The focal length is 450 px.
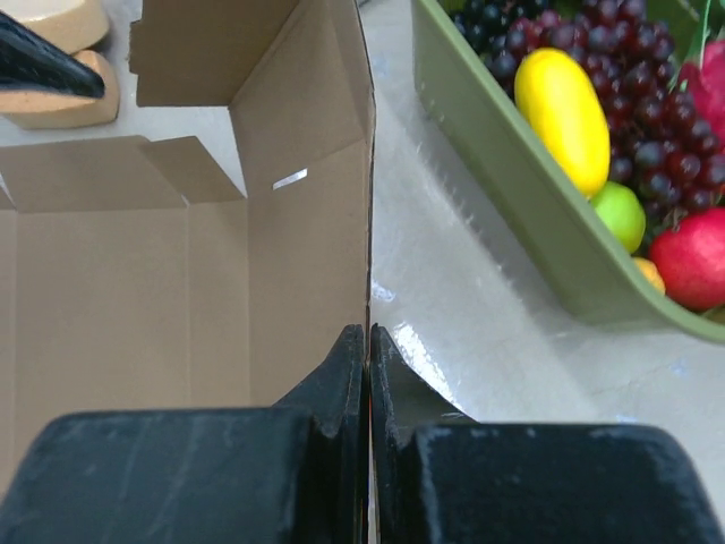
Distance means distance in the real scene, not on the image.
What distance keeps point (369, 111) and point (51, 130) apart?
0.479 metres

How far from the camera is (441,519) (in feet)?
0.096

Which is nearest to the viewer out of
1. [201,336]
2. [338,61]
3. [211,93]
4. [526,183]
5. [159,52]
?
[338,61]

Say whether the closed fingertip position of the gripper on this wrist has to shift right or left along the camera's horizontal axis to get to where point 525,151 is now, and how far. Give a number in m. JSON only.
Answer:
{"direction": "right", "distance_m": 0.098}

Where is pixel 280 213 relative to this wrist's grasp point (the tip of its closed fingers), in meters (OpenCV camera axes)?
(-0.051, -0.055, 0.106)

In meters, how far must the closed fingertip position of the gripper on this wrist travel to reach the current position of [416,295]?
0.276

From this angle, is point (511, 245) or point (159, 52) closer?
point (159, 52)

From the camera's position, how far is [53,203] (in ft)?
1.195

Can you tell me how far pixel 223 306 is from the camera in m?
0.348

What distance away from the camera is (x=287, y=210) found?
24.4cm

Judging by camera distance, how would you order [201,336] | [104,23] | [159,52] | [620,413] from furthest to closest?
[104,23]
[620,413]
[201,336]
[159,52]

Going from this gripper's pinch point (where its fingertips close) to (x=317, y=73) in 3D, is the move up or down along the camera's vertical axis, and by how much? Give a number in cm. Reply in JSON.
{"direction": "up", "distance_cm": 10.5}

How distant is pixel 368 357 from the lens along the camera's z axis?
0.374 ft

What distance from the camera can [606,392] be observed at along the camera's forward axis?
15.62 inches

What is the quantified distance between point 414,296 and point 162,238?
0.225 m

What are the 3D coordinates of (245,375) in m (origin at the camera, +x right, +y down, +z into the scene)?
(-0.097, 0.074, 0.340)

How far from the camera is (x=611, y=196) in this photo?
1.116ft

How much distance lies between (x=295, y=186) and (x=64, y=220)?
260mm

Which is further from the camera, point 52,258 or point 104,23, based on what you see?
point 104,23

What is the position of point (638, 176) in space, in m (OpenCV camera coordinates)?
(0.204, -0.078, 0.337)

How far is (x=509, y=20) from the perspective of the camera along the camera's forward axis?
0.415 metres

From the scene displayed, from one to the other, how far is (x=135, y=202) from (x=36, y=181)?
7.5 centimetres

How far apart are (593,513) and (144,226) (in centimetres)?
39.7

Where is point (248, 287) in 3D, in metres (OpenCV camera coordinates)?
(-0.092, 0.006, 0.334)

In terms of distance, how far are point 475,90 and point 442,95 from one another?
78mm

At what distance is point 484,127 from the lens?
0.330 metres

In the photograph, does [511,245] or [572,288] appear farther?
[511,245]
